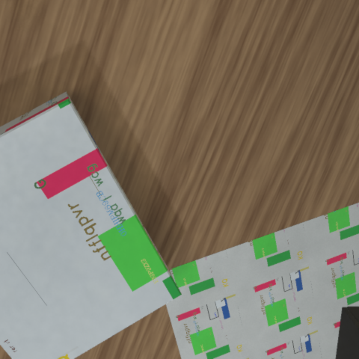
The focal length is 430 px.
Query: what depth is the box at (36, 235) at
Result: Close to 196 mm.
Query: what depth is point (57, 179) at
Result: Close to 191 mm.
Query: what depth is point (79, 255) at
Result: Close to 204 mm.
